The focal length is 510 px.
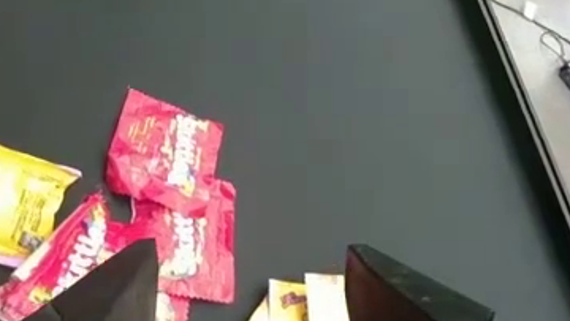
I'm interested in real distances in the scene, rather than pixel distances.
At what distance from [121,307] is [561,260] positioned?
0.515 meters

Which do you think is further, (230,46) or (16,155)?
(230,46)

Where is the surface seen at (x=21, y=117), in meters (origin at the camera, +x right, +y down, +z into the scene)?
(-0.166, -0.027, 0.303)

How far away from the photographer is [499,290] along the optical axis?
451 mm

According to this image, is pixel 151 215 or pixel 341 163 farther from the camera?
pixel 341 163

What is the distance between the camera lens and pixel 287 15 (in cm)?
45.8

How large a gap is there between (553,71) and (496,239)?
7.002 ft

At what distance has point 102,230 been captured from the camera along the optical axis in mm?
281

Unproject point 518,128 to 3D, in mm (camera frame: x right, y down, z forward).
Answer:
(226, -31, 542)

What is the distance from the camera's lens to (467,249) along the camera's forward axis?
1.483 feet

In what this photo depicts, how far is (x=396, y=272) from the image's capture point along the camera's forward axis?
8.9 cm

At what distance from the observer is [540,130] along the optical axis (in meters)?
0.542

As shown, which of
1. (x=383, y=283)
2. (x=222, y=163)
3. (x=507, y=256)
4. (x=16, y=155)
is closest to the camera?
(x=383, y=283)

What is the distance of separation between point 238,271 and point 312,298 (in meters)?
0.051

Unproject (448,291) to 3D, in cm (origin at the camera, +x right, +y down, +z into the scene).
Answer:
(2.5, 2.0, 8.3)

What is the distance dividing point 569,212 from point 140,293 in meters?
0.520

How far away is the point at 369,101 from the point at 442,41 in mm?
140

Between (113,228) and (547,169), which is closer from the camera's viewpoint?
(113,228)

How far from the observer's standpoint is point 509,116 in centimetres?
55.0

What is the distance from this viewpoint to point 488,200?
48.9 cm

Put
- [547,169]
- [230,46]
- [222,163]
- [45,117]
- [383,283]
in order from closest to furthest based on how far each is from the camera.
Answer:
1. [383,283]
2. [45,117]
3. [222,163]
4. [230,46]
5. [547,169]

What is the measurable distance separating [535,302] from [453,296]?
1.442 ft

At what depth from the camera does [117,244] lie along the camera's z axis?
288mm
